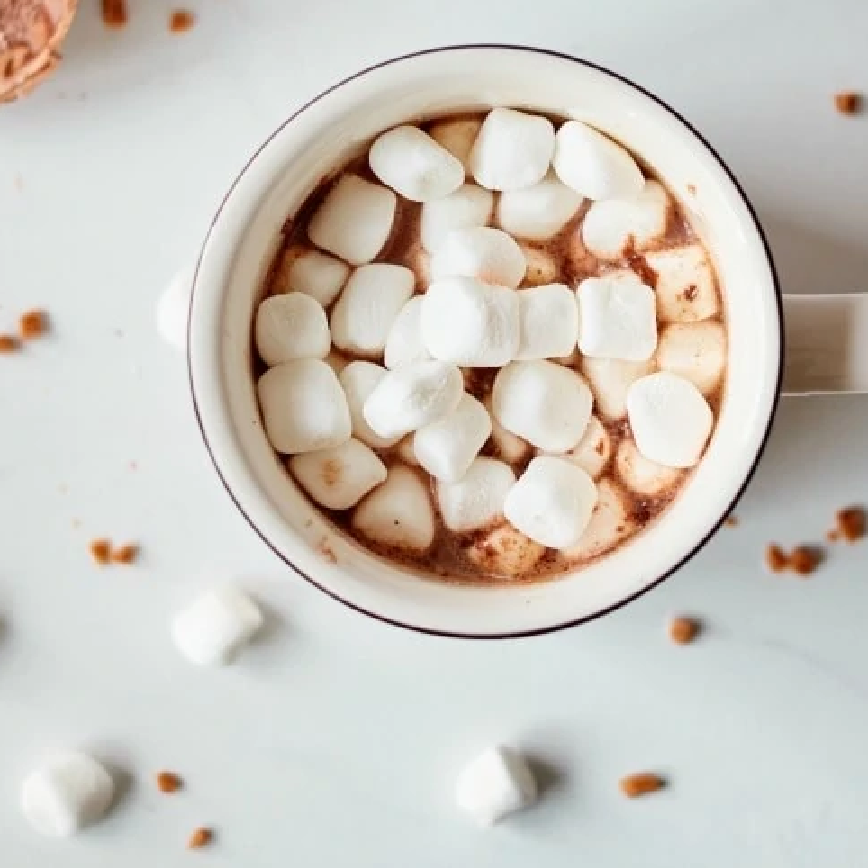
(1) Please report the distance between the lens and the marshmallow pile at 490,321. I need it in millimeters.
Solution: 394 millimeters
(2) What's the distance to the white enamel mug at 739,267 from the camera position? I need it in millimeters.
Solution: 391 millimeters
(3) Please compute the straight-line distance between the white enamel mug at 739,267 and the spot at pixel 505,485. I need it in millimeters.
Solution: 55 millimeters
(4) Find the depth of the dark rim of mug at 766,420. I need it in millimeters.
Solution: 386 millimeters
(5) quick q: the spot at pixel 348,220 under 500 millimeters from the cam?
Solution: Yes
